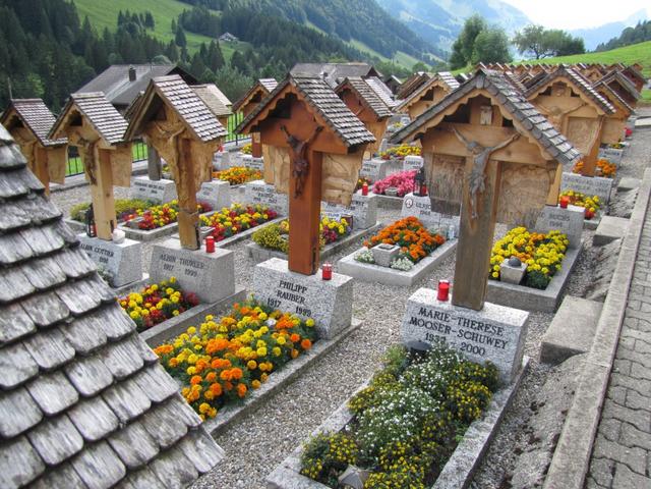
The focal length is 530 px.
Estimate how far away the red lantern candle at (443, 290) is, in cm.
646.1
